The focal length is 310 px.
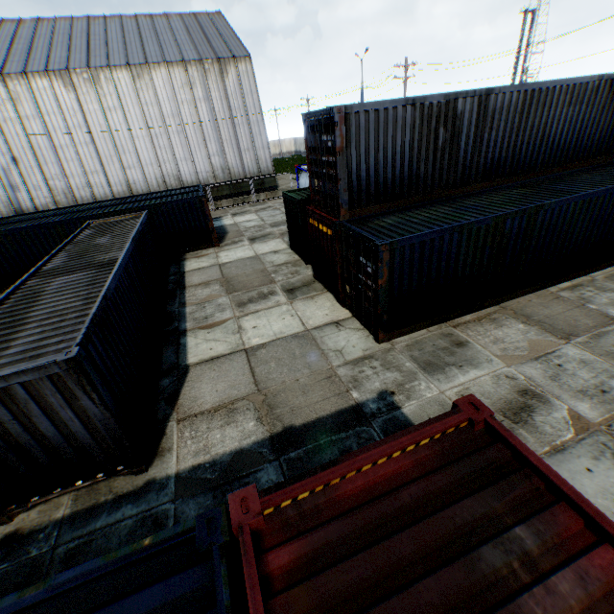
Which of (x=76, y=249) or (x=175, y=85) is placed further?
(x=175, y=85)

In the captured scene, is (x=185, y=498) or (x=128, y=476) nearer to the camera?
(x=185, y=498)

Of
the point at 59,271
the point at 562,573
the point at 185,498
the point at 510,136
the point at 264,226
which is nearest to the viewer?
the point at 562,573

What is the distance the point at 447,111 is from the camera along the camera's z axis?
9156 mm

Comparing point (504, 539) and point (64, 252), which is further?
point (64, 252)

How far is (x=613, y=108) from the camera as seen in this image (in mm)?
11258

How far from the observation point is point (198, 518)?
2.50 m

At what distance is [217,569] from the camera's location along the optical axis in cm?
219

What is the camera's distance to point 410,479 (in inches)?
106

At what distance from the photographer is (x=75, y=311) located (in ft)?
20.9

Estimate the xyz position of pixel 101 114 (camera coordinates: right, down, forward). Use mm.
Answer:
(-16726, -15635, 24953)

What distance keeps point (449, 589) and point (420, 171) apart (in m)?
10.2

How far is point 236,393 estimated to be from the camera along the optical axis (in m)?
7.83

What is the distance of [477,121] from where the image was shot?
9633 mm

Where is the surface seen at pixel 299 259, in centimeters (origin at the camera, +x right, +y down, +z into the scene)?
(-36, -236, 1523)

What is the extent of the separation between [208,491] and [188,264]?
13.0 metres

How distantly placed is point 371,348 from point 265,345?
10.5ft

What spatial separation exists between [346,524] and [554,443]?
5.53 meters

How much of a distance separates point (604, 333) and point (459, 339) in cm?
369

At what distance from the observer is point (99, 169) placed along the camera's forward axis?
84.5ft

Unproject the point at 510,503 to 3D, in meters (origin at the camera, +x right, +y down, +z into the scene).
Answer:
(1.62, 1.56, 2.45)

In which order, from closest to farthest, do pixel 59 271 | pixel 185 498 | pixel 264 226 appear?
1. pixel 185 498
2. pixel 59 271
3. pixel 264 226

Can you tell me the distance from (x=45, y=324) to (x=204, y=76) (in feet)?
95.1
